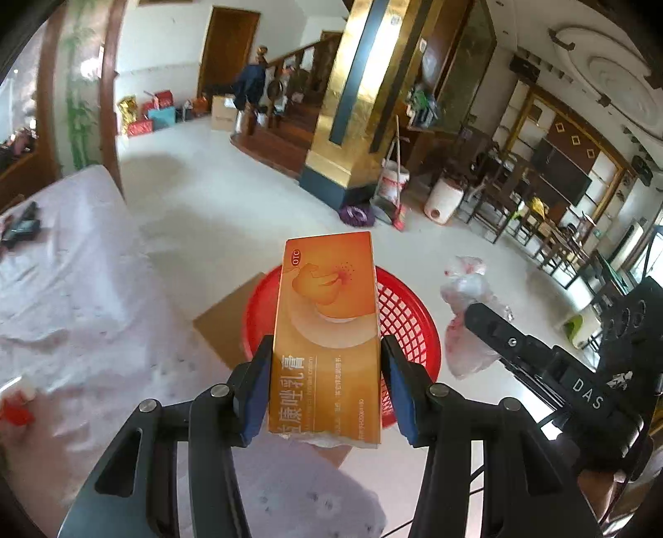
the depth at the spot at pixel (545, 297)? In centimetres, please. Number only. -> 207.4
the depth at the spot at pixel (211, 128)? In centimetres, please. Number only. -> 281.1
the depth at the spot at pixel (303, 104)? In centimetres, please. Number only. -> 255.7
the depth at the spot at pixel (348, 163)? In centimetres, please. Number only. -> 169.4
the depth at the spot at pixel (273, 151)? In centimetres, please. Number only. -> 234.6
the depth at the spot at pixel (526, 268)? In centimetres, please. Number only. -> 234.2
